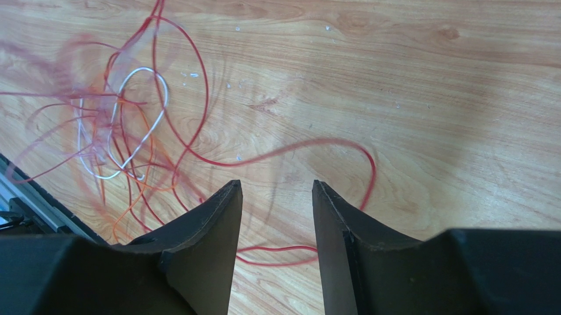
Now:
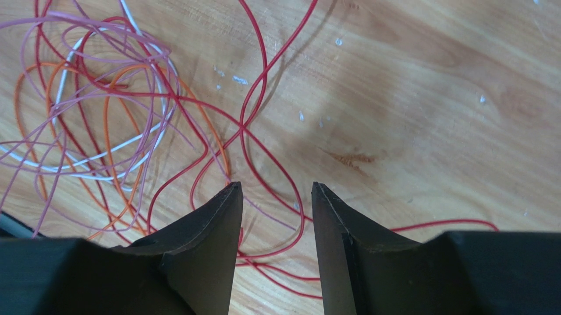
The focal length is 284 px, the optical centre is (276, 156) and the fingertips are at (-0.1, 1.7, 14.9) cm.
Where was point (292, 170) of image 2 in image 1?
[230, 128]
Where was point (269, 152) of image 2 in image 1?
[216, 120]
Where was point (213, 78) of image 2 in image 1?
[180, 79]
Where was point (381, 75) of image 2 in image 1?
[264, 39]
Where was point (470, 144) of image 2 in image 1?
[333, 62]
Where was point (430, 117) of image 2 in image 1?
[300, 53]
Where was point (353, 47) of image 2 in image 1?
[245, 28]
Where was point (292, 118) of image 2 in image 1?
[223, 89]
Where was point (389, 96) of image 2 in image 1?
[273, 50]
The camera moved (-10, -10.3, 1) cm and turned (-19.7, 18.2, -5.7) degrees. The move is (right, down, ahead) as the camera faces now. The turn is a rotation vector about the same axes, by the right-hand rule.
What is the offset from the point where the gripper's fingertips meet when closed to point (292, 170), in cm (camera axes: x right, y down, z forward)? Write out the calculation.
Match in image 1: (230, 128)
Lens distortion: small
Without the rotation = (230, 128) rotated by (19.7, -18.2, 5.7) degrees = (126, 0)
Parallax in y = 0 - 170 = -170 px
Pixels from centre = 0 - 156 = -156 px
Depth = (focal length × move down - pixels from centre × move ahead) / parallax = (284 × (-10.3) - (-156) × 1) / (-170) = (-2925.2 - (-156)) / (-170) = -2769.2 / (-170) = 16.3 cm
Right of the camera = (x - centre x) × depth / focal length = (292 - 276) × 16.3 / 284 = 0.9 cm
Down from the camera = (y - centre y) × depth / focal length = (170 - 156) × 16.3 / 284 = 0.8 cm
Offset = (right, down, depth) - fingertips = (0.9, 0.8, 16.3) - (-0.1, 1.7, 14.9) = (1.0, -0.9, 1.4) cm
If I closed now, would that point be between the fingertips? no
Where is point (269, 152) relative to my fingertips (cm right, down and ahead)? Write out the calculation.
Match in image 1: (216, 120)
Lens distortion: small
Without the rotation = (216, 120) rotated by (19.7, -18.2, 5.7) degrees = (106, -16)
Parallax in y = -16 - 152 = -168 px
Pixels from centre = -16 - 156 = -172 px
Depth = (focal length × move down - pixels from centre × move ahead) / parallax = (284 × (-10.3) - (-172) × 1) / (-168) = (-2925.2 - (-172)) / (-168) = -2753.2 / (-168) = 16.4 cm
Right of the camera = (x - centre x) × depth / focal length = (269 - 276) × 16.4 / 284 = -0.4 cm
Down from the camera = (y - centre y) × depth / focal length = (152 - 156) × 16.4 / 284 = -0.2 cm
Offset = (right, down, depth) - fingertips = (-0.4, -0.2, 16.4) - (-0.1, 1.7, 14.9) = (-0.3, -1.9, 1.5) cm
If I closed now, would that point be between the fingertips? no
